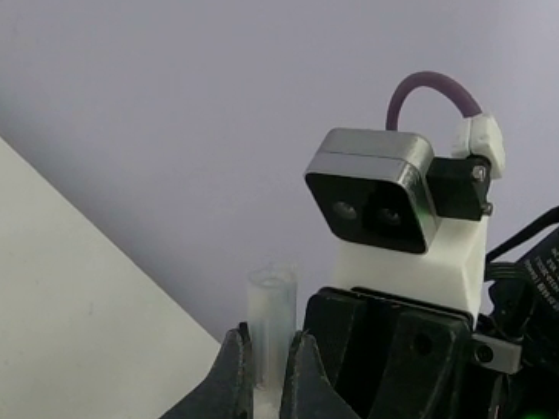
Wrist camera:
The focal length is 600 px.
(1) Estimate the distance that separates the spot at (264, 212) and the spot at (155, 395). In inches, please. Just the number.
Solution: 10.2
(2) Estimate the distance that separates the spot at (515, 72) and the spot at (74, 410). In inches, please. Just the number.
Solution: 22.4
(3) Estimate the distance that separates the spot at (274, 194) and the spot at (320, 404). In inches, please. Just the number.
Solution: 26.2
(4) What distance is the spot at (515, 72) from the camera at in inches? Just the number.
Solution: 25.7
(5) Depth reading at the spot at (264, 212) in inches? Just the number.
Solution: 30.2
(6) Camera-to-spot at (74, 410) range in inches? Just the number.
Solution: 22.1
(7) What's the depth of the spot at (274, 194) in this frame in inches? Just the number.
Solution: 29.8
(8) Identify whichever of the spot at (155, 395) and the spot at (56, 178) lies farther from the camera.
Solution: spot at (56, 178)
